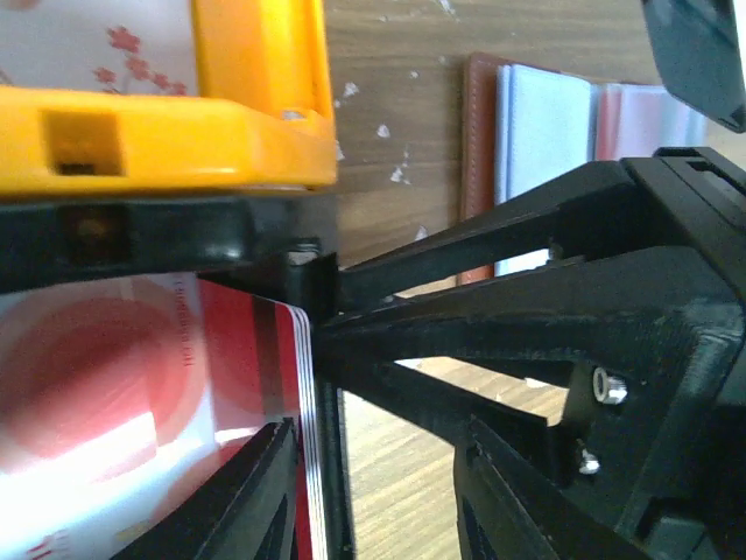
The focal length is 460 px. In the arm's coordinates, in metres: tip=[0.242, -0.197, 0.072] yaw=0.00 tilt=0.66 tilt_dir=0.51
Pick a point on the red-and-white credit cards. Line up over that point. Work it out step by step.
Red-and-white credit cards: at (141, 398)
Where the gripper would land: (328, 415)
Error right in the picture ≈ -0.037 m
Error up in the picture ≈ 0.003 m
Picture right, in the arm's axes = (cos(yaw), sin(yaw)) = (cos(0.00), sin(0.00)) = (1.000, 0.000)
Picture up, in the arm's axes = (-sin(yaw), cos(yaw)) = (0.000, 1.000)
Move = error right × picture right + error up × picture up = -0.037 × (1.000, 0.000) + 0.003 × (0.000, 1.000) = (-0.037, 0.003) m
New position = tip + move = (0.242, -0.197) + (-0.037, 0.003) = (0.205, -0.194) m
Distance to move = √((-0.037)² + 0.003²) = 0.037 m
Already lined up (within 0.02 m)? 0.037 ≥ 0.02, so no
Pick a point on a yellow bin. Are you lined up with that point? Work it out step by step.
Yellow bin: at (176, 133)
Where the gripper would land: (328, 415)
Error right in the picture ≈ -0.037 m
Error up in the picture ≈ 0.058 m
Picture right, in the arm's axes = (cos(yaw), sin(yaw)) = (cos(0.00), sin(0.00)) = (1.000, 0.000)
Picture up, in the arm's axes = (-sin(yaw), cos(yaw)) = (0.000, 1.000)
Move = error right × picture right + error up × picture up = -0.037 × (1.000, 0.000) + 0.058 × (0.000, 1.000) = (-0.037, 0.058) m
New position = tip + move = (0.242, -0.197) + (-0.037, 0.058) = (0.205, -0.139) m
Distance to move = √((-0.037)² + 0.058²) = 0.069 m
Lined up (within 0.02 m)? 0.069 ≥ 0.02, so no
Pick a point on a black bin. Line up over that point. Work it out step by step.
Black bin: at (153, 239)
Where the gripper would land: (328, 415)
Error right in the picture ≈ -0.041 m
Error up in the picture ≈ 0.045 m
Picture right, in the arm's axes = (cos(yaw), sin(yaw)) = (cos(0.00), sin(0.00)) = (1.000, 0.000)
Picture up, in the arm's axes = (-sin(yaw), cos(yaw)) = (0.000, 1.000)
Move = error right × picture right + error up × picture up = -0.041 × (1.000, 0.000) + 0.045 × (0.000, 1.000) = (-0.041, 0.045) m
New position = tip + move = (0.242, -0.197) + (-0.041, 0.045) = (0.201, -0.152) m
Distance to move = √((-0.041)² + 0.045²) = 0.061 m
Already lined up (within 0.02 m)? 0.061 ≥ 0.02, so no
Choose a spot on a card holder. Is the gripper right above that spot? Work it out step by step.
Card holder: at (478, 153)
Where the gripper would land: (328, 415)
Error right in the picture ≈ 0.089 m
Error up in the picture ≈ 0.073 m
Picture right, in the arm's axes = (cos(yaw), sin(yaw)) = (cos(0.00), sin(0.00)) = (1.000, 0.000)
Picture up, in the arm's axes = (-sin(yaw), cos(yaw)) = (0.000, 1.000)
Move = error right × picture right + error up × picture up = 0.089 × (1.000, 0.000) + 0.073 × (0.000, 1.000) = (0.089, 0.073) m
New position = tip + move = (0.242, -0.197) + (0.089, 0.073) = (0.331, -0.124) m
Distance to move = √(0.089² + 0.073²) = 0.115 m
Lined up (within 0.02 m)? 0.115 ≥ 0.02, so no
